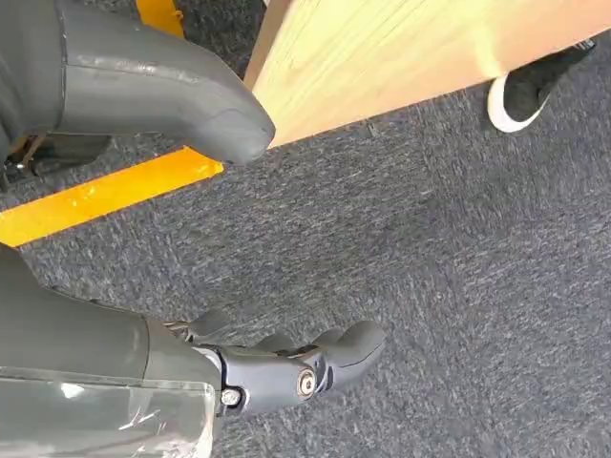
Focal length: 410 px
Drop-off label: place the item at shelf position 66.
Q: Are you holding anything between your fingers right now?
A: No, your fingers are empty.
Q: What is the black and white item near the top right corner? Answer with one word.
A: Shoe
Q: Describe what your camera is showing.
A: Your grey robotic fingers are over a dark grey carpet, with a light wooden surface at the top, a strip of orange-yellow on the left and part of someone's shoe at the upper right.
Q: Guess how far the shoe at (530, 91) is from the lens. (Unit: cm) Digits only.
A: 78.6
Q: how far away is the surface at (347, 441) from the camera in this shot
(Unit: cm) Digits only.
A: 79.2
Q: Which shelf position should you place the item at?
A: You should place it at shelf position 66.
